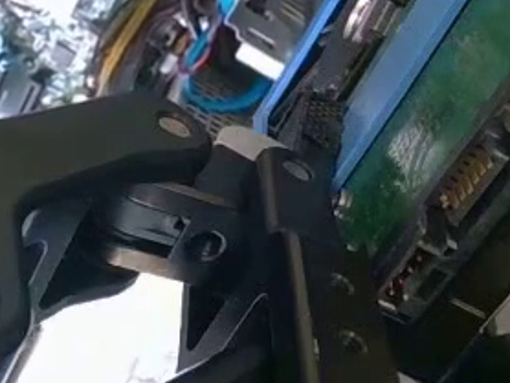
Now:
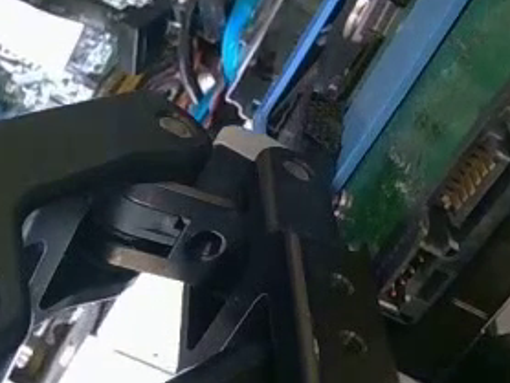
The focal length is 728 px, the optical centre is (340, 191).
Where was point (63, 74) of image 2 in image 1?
[69, 20]
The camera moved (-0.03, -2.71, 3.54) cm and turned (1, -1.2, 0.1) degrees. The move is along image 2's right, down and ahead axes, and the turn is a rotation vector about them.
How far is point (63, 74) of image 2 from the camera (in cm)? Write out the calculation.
Match in image 1: (69, 20)
Lens distortion: small
Corrected for the turn = (69, 20) rotated by (-1, 1.2, -0.1) degrees = (87, 35)
Disparity in y = 35 - 74 = -39 px
Pixels from centre = 35 - 191 = -156 px
Depth = (focal length * move down - pixels from centre * move ahead) / disparity = (728 * (-2.71) - (-156) * 3.54) / (-39) = (-1972.88 - (-552.24)) / (-39) = -1420.64 / (-39) = 36.4 cm
